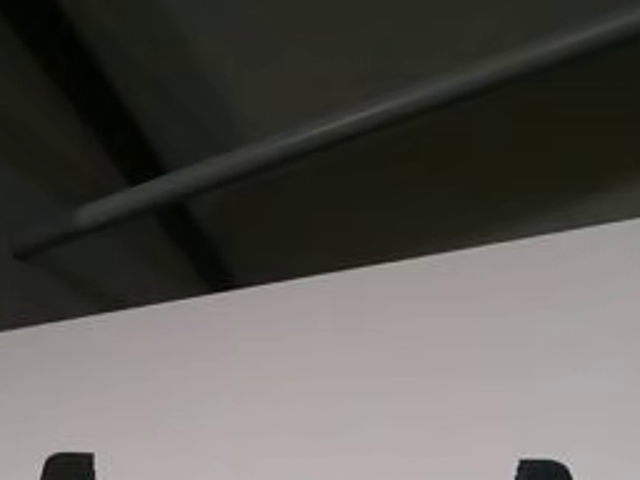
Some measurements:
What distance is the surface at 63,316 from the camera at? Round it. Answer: 0.89 meters.
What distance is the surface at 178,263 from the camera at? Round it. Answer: 1.13 meters.
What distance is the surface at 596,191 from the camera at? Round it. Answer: 1.02 meters.
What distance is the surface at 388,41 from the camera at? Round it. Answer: 0.92 meters.
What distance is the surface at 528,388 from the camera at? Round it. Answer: 0.38 meters.
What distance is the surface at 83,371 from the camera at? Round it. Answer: 0.50 meters.
